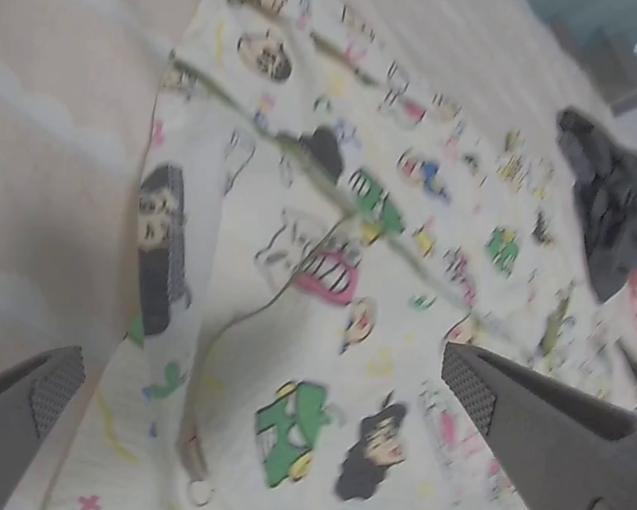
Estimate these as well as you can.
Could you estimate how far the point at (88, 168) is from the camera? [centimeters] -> 14.3 cm
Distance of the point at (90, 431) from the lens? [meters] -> 0.126 m
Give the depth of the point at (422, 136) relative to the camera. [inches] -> 12.5 in
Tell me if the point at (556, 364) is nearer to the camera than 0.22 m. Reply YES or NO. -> NO
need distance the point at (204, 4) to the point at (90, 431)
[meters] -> 0.234 m
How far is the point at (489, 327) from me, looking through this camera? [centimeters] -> 31.7 cm
